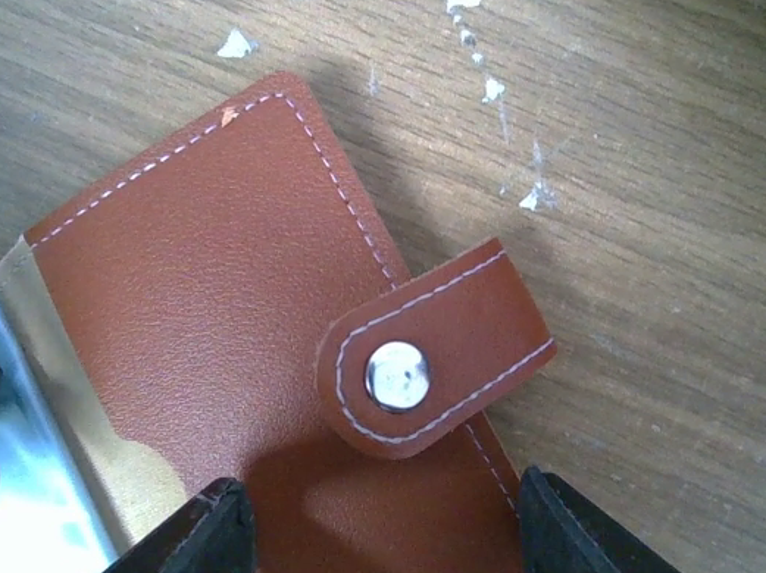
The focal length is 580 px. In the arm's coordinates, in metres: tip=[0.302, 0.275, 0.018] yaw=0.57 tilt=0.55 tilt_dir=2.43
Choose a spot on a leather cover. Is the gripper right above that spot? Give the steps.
Leather cover: at (202, 269)
Going straight down, the gripper lands at: (386, 509)
Gap right in the picture ≈ -0.029 m
Gap up in the picture ≈ 0.040 m
Picture right, in the arm's axes = (cos(yaw), sin(yaw)) = (cos(0.57), sin(0.57)) = (0.842, 0.540)
Picture up, in the arm's axes = (-sin(yaw), cos(yaw)) = (-0.540, 0.842)
Move = gap right · picture right + gap up · picture up = -0.029 · (0.842, 0.540) + 0.040 · (-0.540, 0.842) = (-0.046, 0.018) m
Target = tip + move = (0.302, 0.275) + (-0.046, 0.018) = (0.256, 0.293) m
Length of the move = √((-0.046)² + 0.018²) = 0.049 m
Lined up (within 0.02 m)? 0.049 ≥ 0.02, so no
